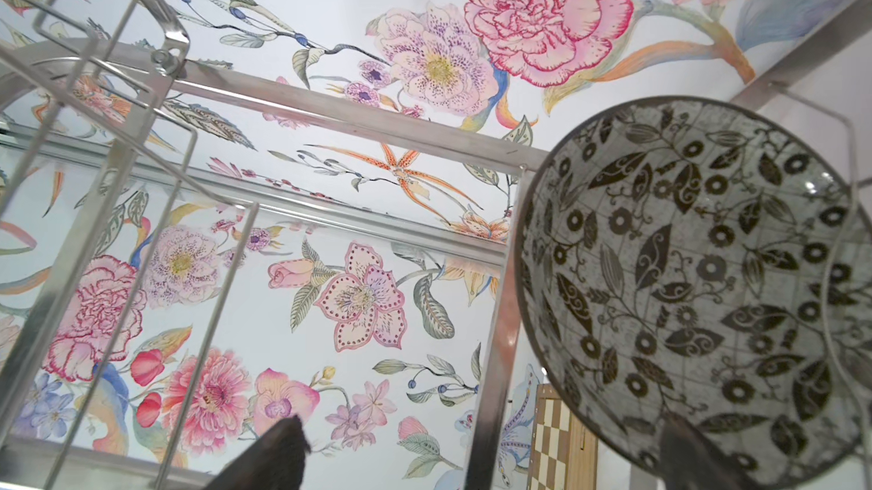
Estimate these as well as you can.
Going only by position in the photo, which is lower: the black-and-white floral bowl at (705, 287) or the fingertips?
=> The fingertips are lower in the photo.
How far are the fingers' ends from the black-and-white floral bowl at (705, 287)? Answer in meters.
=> The distance separating the black-and-white floral bowl at (705, 287) from the fingertips is 0.119 m.
